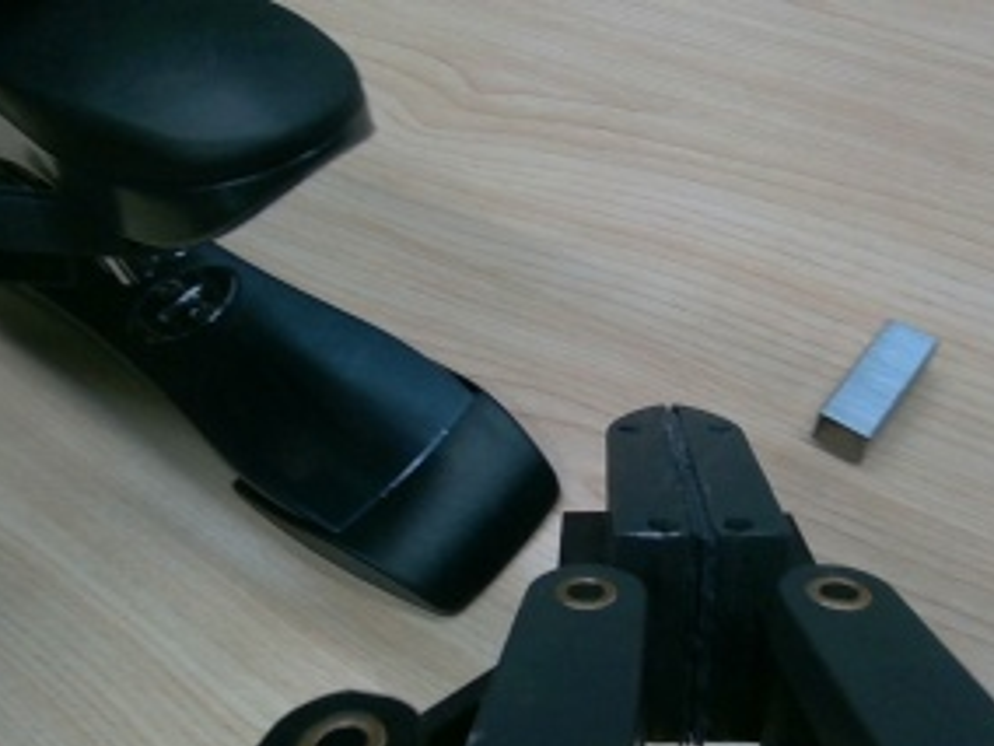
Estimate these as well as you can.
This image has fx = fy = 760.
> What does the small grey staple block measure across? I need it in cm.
Measured across, the small grey staple block comes to 1.3 cm.
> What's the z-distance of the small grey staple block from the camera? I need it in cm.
The small grey staple block is at a depth of 16.9 cm.
